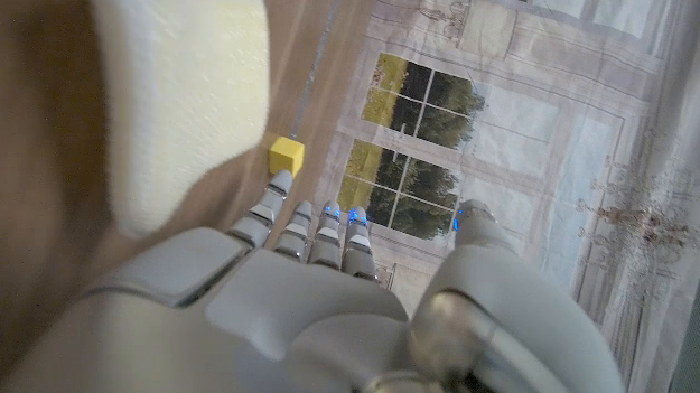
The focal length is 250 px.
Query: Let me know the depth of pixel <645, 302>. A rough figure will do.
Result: Approximately 52 cm
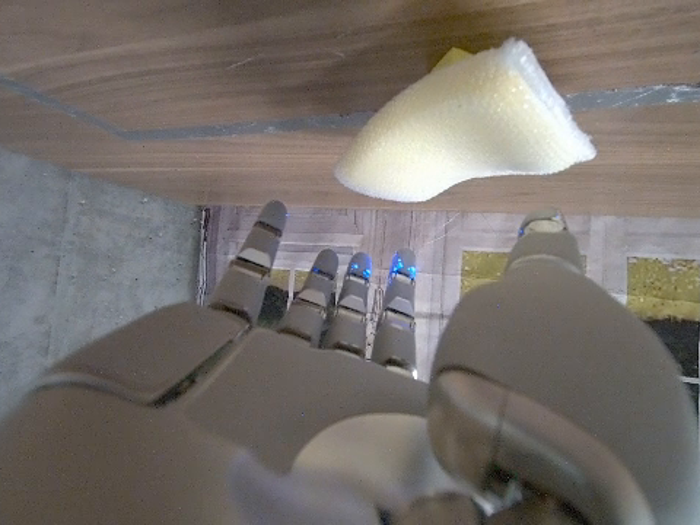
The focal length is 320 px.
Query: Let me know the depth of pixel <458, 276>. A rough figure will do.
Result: Approximately 45 cm
